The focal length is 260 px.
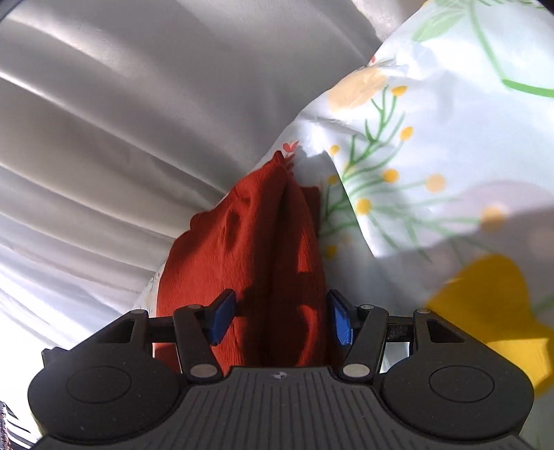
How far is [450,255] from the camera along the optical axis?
4.28 inches

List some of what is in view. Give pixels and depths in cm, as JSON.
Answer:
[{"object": "floral sheet", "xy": [433, 173], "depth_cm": 13.0}]

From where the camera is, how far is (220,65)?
26.1cm

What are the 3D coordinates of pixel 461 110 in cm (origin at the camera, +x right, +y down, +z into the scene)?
(11.3, -7.9, 11.8)

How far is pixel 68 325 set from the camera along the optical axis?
692 millimetres

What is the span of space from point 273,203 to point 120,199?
34.1 centimetres

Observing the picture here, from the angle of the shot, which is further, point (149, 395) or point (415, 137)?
point (415, 137)

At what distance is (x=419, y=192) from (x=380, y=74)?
124 mm

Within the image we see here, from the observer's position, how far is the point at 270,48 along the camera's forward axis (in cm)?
25.0

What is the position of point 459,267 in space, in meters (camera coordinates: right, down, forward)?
(0.086, 0.014, 0.103)

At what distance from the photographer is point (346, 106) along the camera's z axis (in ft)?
0.675

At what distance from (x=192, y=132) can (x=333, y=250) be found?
0.282m

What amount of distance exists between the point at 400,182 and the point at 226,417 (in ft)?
0.500

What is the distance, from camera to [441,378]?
1.88 inches

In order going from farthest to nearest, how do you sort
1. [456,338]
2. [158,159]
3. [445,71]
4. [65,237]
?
[65,237], [158,159], [445,71], [456,338]

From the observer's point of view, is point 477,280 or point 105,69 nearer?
point 477,280

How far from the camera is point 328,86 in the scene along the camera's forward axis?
0.974ft

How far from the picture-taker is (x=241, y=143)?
0.368 metres
